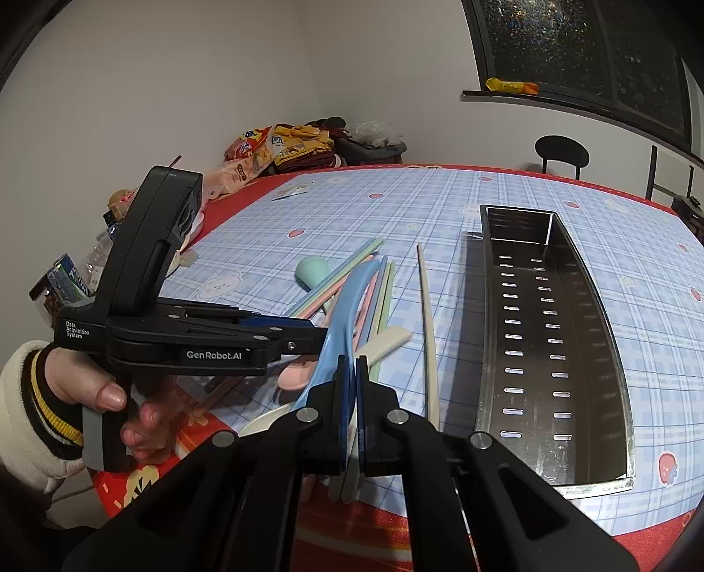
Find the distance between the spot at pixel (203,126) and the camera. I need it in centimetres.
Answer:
71.0
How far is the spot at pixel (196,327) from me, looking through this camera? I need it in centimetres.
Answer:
11.9
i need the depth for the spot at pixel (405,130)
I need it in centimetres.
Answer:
113.8
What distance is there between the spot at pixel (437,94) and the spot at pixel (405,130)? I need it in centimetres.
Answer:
25.3
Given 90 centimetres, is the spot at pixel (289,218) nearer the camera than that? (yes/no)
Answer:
yes
